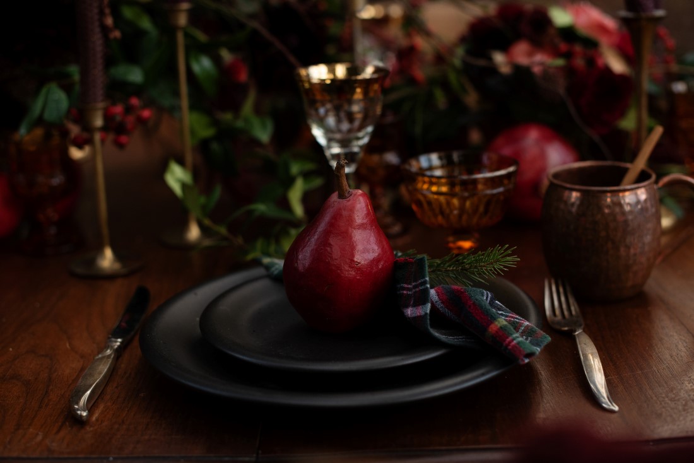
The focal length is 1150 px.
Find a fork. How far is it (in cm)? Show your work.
Location: (574, 324)
Edge pixels: (547, 278), (612, 410)
Apparent size = sqrt((612 - 547)^2 + (410 - 278)^2) = 147 px
Physical size ≈ 10.7 cm
Depth = focal length * physical size / apparent size = 1150 * 10.7 / 147 = 83.7 cm
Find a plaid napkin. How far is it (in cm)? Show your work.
Location: (453, 312)
Edge pixels: (258, 258), (546, 344)
Apparent size = sqrt((546 - 258)^2 + (344 - 258)^2) = 301 px
Physical size ≈ 19.4 cm
Depth = focal length * physical size / apparent size = 1150 * 19.4 / 301 = 74.1 cm
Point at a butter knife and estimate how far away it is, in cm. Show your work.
Location: (108, 355)
Edge pixels: (74, 415), (146, 289)
Apparent size = sqrt((146 - 74)^2 + (415 - 289)^2) = 145 px
Physical size ≈ 10.0 cm
Depth = focal length * physical size / apparent size = 1150 * 10.0 / 145 = 79.3 cm
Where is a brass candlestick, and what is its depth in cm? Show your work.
Location: (105, 254)
Edge pixels: (94, 104), (106, 276)
Apparent size = sqrt((106 - 94)^2 + (276 - 104)^2) = 172 px
Physical size ≈ 15.4 cm
Depth = focal length * physical size / apparent size = 1150 * 15.4 / 172 = 103.0 cm
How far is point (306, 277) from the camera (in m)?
0.75
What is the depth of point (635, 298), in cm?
89.6
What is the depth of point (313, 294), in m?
0.75
